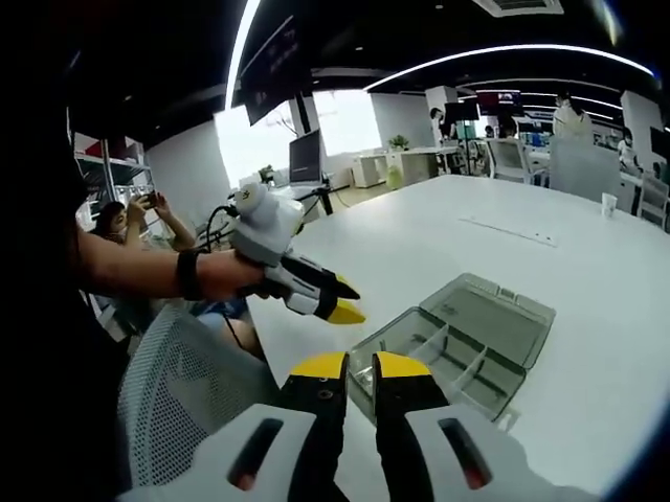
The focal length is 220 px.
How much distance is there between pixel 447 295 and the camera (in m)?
0.292

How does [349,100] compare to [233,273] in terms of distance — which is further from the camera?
[349,100]

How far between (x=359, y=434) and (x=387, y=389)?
16.2 cm

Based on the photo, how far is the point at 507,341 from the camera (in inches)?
7.88

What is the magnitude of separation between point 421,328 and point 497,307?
4.52 inches

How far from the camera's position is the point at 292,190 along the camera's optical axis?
990mm

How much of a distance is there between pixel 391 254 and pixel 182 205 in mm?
4808

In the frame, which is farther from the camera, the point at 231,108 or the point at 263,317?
the point at 231,108

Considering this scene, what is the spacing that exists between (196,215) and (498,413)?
16.591 ft

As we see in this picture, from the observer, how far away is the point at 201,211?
3800mm

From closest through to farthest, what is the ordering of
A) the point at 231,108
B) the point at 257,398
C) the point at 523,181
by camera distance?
the point at 257,398
the point at 523,181
the point at 231,108

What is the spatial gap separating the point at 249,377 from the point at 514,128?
2.503m

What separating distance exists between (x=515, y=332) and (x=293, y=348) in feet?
1.006

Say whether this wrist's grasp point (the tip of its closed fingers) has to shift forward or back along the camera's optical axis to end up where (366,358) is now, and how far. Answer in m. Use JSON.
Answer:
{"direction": "forward", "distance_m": 0.109}

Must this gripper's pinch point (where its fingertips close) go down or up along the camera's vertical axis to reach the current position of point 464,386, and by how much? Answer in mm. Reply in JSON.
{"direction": "down", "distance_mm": 87}

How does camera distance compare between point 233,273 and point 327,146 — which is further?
point 327,146

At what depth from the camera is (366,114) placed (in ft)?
16.225

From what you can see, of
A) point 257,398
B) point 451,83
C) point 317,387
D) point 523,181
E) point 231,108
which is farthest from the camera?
point 451,83

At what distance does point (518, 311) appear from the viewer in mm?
231

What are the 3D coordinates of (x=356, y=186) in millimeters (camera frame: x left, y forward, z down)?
(-131, 5301, -1701)

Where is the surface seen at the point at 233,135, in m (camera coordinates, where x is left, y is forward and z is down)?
(2.446, 3.656, -2.508)

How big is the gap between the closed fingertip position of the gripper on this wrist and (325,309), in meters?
0.120

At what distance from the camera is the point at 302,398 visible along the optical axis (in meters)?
0.067

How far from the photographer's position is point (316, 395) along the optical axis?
7.0cm

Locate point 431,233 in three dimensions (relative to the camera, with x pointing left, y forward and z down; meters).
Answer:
(-0.206, 0.539, -0.055)

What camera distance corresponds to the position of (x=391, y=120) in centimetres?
526.6

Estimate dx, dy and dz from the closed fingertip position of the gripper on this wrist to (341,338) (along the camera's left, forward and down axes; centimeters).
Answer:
(2.5, 17.7, 6.4)
